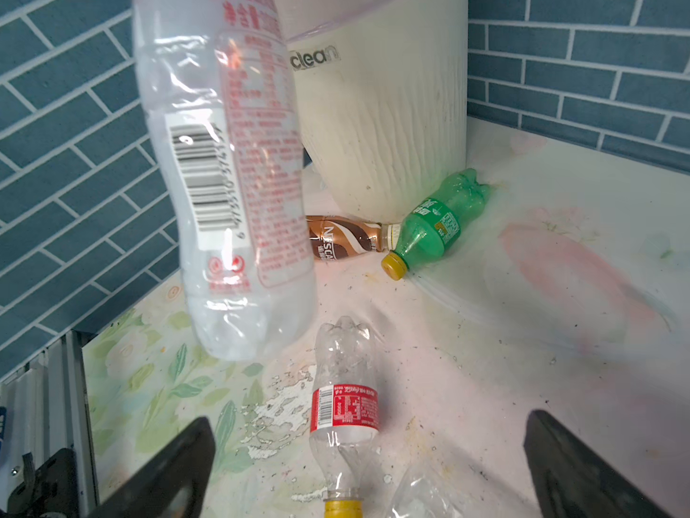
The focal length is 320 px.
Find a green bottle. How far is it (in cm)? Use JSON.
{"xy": [432, 227], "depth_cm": 36.8}
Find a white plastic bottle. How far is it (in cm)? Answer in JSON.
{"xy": [214, 75], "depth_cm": 11.1}
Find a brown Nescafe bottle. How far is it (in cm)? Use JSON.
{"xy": [344, 238], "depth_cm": 41.7}
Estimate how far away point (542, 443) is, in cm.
8.4
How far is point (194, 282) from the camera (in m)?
0.13
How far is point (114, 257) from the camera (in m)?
0.53
